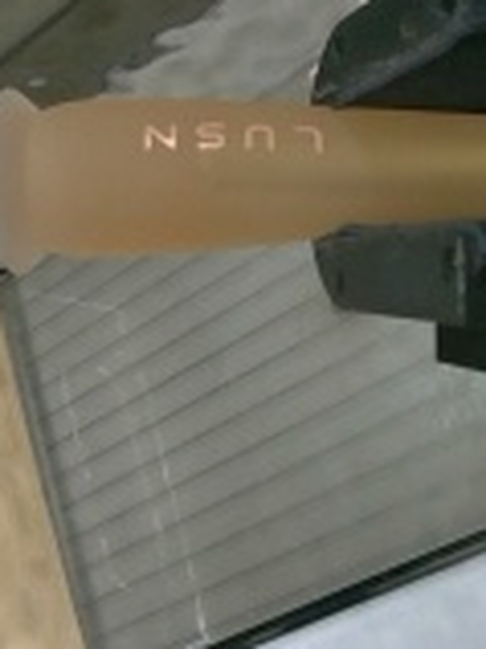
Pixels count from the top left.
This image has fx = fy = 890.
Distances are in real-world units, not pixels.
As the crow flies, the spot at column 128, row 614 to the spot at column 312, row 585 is six centimetres.
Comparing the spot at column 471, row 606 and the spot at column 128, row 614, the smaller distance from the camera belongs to the spot at column 471, row 606.
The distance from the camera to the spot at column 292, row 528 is twenty-five centimetres.
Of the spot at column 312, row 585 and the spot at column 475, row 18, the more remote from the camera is the spot at column 312, row 585.
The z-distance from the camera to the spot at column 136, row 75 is twenty-five centimetres.
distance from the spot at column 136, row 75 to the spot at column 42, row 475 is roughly fourteen centimetres
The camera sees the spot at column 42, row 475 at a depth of thirty centimetres.
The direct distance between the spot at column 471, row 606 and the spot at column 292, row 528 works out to five centimetres.
